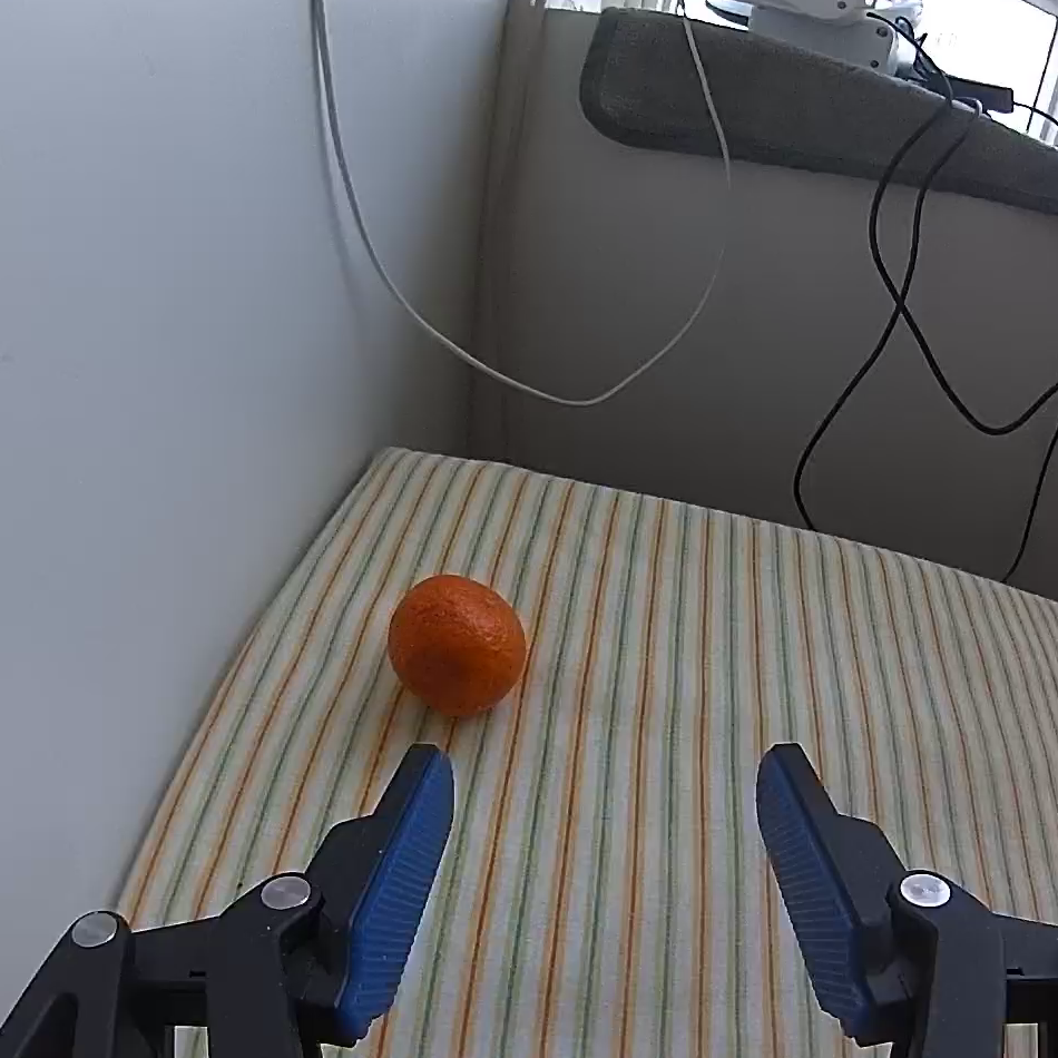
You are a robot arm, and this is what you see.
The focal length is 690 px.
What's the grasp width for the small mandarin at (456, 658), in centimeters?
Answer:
4 centimeters
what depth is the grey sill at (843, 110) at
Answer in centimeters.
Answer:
29 centimeters
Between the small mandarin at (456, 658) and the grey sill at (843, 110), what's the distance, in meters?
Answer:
0.34 meters
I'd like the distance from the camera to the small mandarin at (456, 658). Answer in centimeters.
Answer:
17 centimeters
